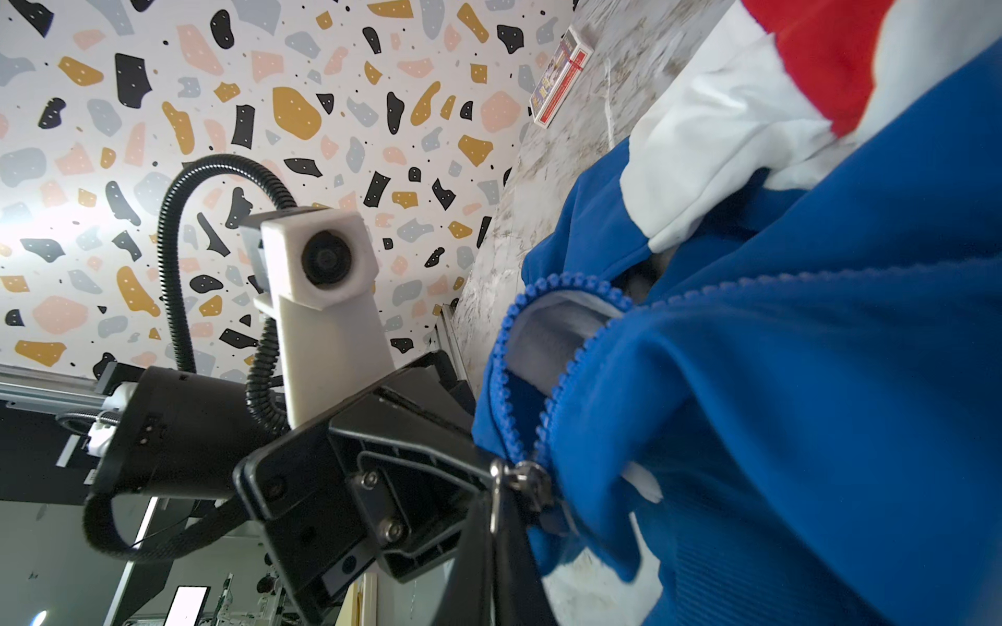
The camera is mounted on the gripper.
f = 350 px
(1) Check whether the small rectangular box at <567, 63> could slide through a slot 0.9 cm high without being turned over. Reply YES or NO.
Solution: NO
